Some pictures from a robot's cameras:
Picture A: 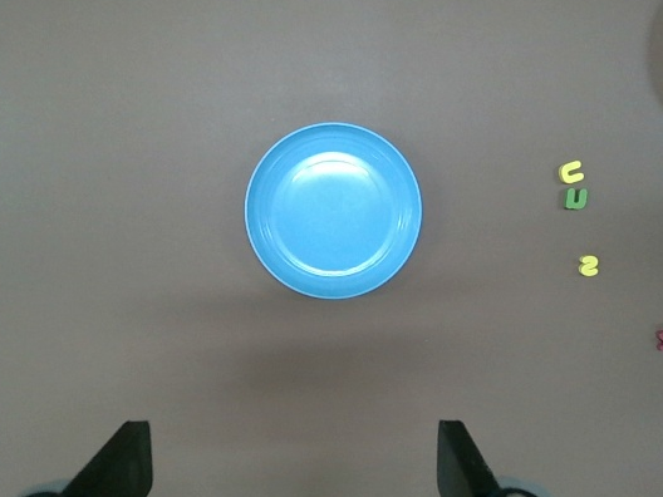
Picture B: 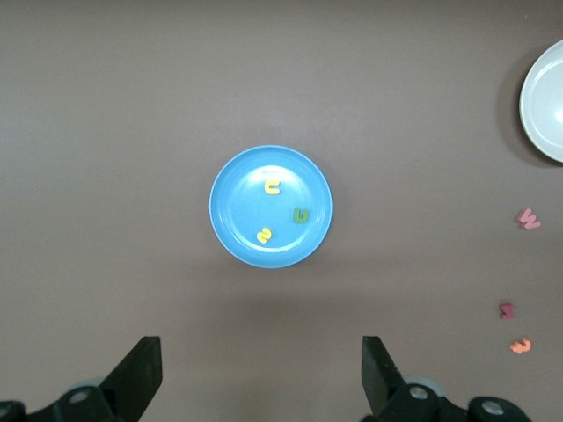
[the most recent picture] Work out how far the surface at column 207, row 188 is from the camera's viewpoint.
~56.9 cm
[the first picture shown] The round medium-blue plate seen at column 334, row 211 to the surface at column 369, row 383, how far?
~21.5 cm
